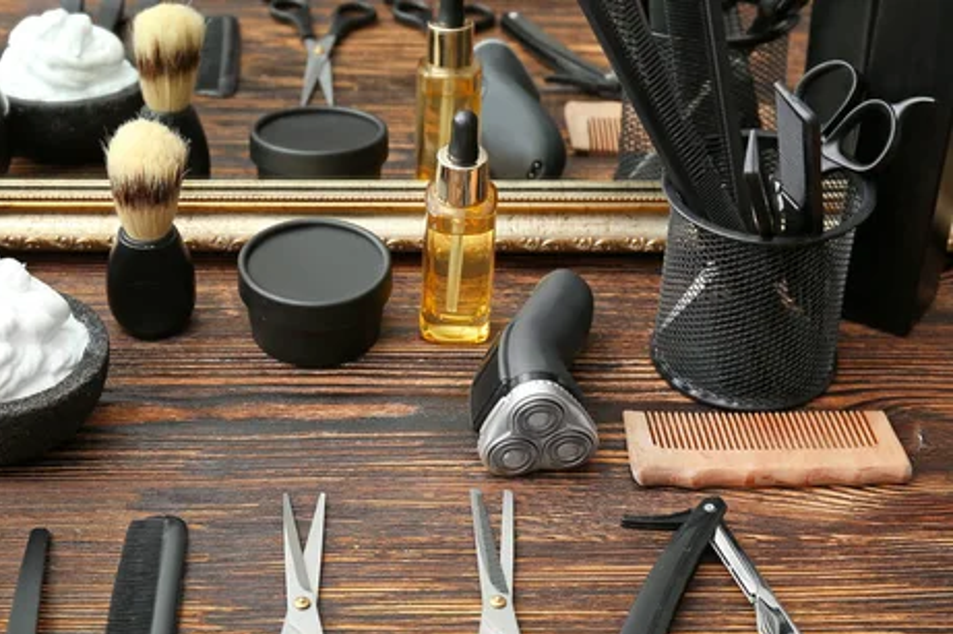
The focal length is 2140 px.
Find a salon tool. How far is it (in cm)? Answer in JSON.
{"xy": [765, 449], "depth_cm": 113.9}
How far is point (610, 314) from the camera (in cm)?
126.6
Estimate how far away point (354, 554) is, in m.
1.09
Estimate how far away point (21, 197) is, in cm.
130.2
